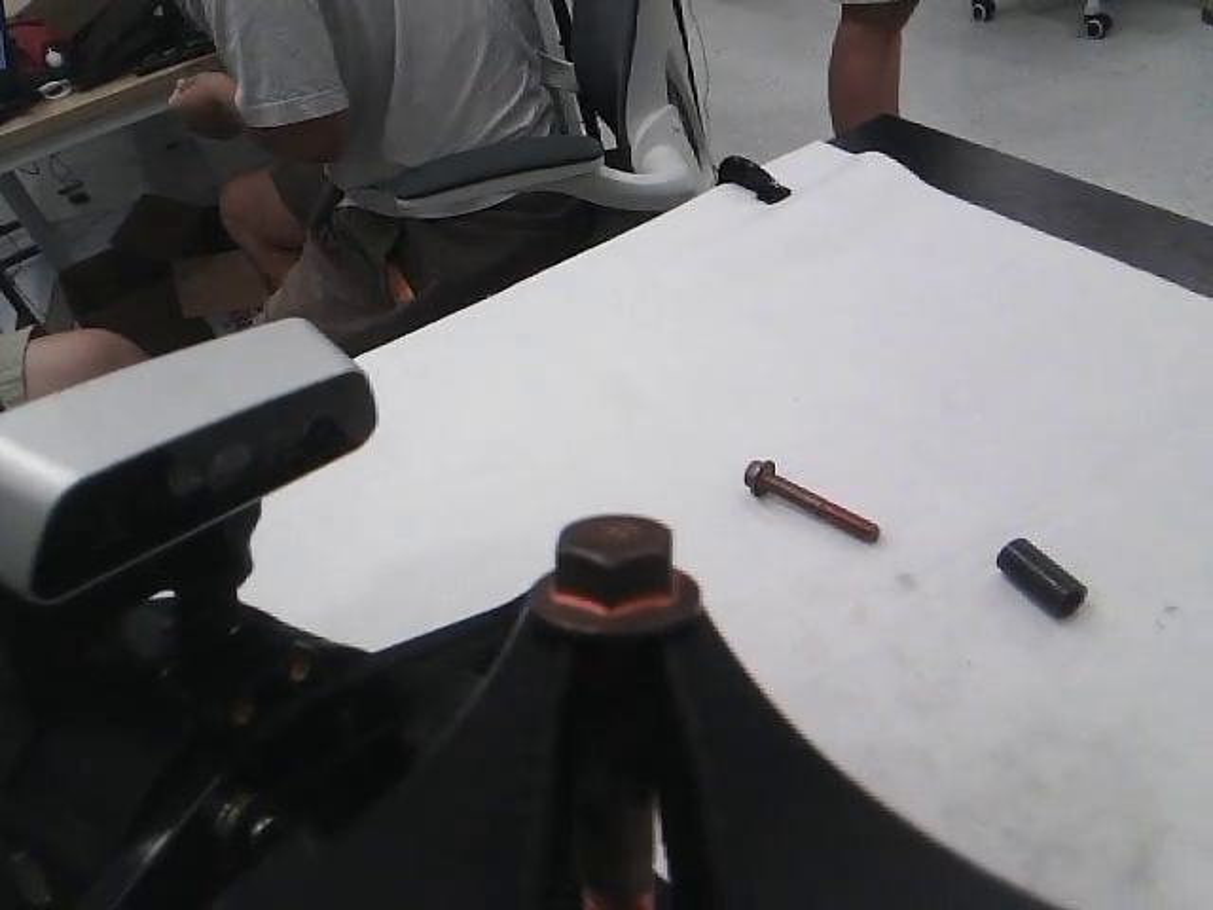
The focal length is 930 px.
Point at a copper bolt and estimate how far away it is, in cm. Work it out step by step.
Position in the image: (764, 482)
Edge pixels: (747, 468), (870, 543)
Apparent size = √((870 − 747)² + (543 − 468)²) = 144 px
True size ≈ 7.3 cm
Distance from the camera = focal length × true size / apparent size = 930 × 7.3 / 144 = 47.1 cm
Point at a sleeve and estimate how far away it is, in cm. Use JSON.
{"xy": [275, 46], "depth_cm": 97.3}
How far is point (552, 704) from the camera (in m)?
0.091
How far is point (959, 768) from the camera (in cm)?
35.5
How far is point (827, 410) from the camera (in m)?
0.528
